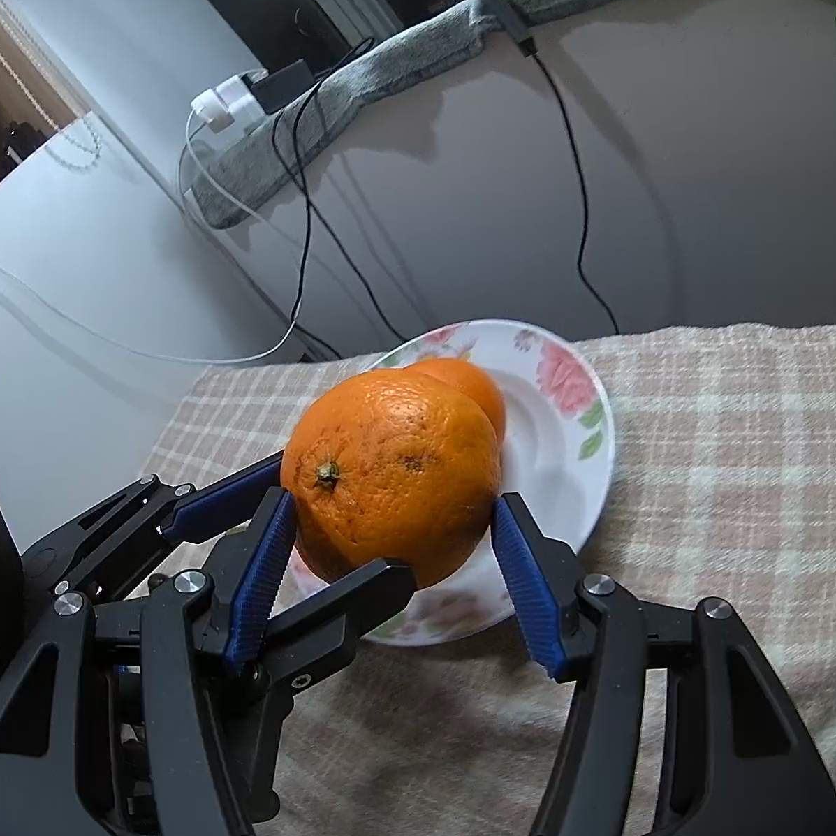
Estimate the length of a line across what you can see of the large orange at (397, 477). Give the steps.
True span: about 6.4 cm
Edges: (280, 469), (498, 484)
Span in the image = sqrt((498 - 280)^2 + (484 - 469)^2) = 219 px
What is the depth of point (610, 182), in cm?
27.9
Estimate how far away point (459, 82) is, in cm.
26.3
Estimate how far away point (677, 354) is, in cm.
19.1
